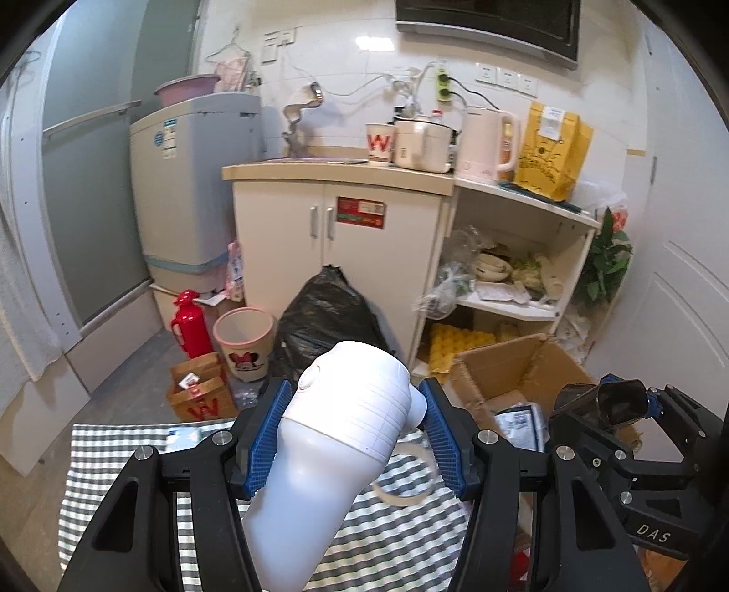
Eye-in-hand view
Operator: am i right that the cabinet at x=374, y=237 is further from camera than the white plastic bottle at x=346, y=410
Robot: yep
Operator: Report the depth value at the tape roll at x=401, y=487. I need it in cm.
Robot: I'd estimate 30.0 cm.
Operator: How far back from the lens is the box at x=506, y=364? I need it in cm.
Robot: The camera is 42.6 cm from the box at x=506, y=364.
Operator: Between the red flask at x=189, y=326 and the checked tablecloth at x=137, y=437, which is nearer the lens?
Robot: The closer one is the checked tablecloth.
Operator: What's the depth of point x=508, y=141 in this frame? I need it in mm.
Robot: Estimated at 617 mm.
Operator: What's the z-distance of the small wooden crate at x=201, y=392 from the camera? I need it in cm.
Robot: It's about 73.4 cm away.
